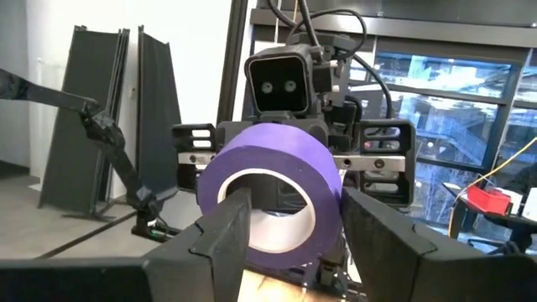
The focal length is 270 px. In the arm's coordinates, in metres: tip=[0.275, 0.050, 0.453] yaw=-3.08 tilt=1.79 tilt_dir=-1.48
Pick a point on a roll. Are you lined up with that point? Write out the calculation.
Roll: pixel (278, 168)
Spot straight below the gripper: (299, 196)
Gap right in the image ≈ -0.011 m
Gap up in the image ≈ 0.000 m
Image right, in the arm's axes = (cos(yaw), sin(yaw)) = (cos(-3.08), sin(-3.08)) = (-0.998, -0.062)
Image up, in the arm's axes = (-sin(yaw), cos(yaw)) = (0.062, -0.998)
Move = gap right × image right + gap up × image up = -0.011 × (-0.998, -0.062) + 0.000 × (0.062, -0.998) = (0.011, 0.001) m
Target = tip + move = (0.275, 0.050) + (0.011, 0.001) = (0.286, 0.051) m
Distance to move = √(0.011² + 0.001²) = 0.011 m
Lined up (within 0.02 m)? 0.011 < 0.02, so yes
